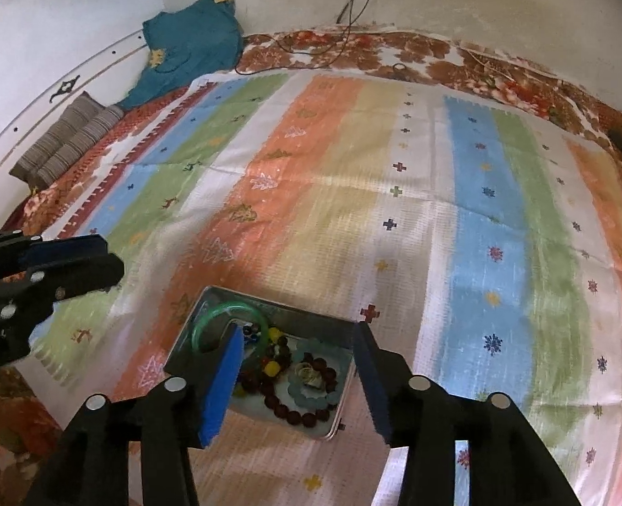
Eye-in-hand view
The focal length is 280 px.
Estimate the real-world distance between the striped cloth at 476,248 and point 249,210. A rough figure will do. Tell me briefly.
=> Approximately 12 inches.
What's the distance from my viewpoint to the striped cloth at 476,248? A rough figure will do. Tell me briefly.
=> Estimated at 12 inches.
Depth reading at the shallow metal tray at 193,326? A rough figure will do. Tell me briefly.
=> It's about 9 inches away.
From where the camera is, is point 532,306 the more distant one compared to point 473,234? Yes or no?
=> no
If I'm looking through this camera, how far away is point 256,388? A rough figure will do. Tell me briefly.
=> Around 9 inches.
